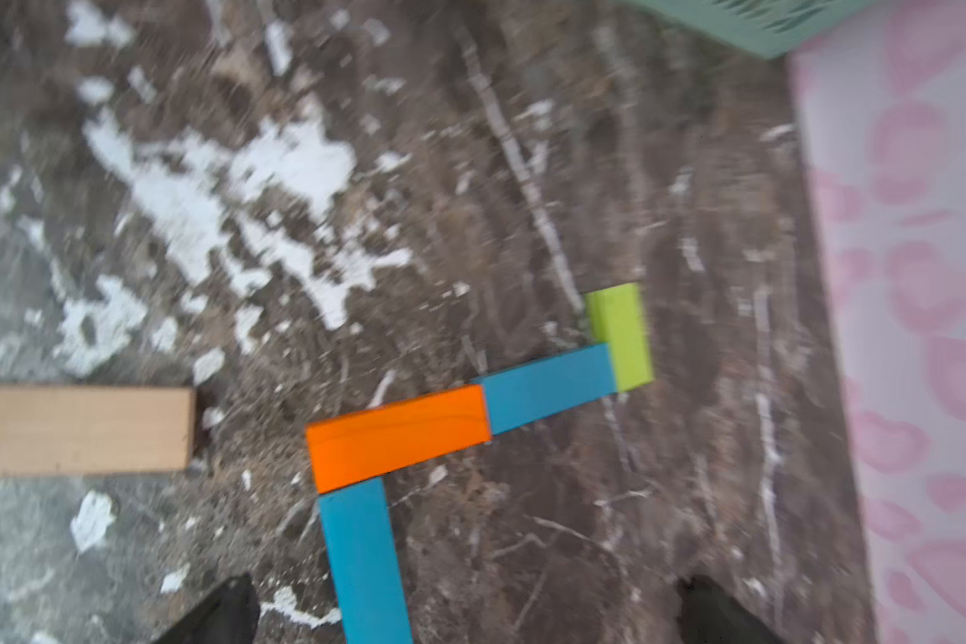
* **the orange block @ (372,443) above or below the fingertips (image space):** Above.
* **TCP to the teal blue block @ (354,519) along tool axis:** 3.3 inches.
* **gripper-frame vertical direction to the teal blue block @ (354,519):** Down.
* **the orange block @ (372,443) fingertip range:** 4.7 inches.
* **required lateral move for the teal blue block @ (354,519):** Left.
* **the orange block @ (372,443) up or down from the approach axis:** Down.
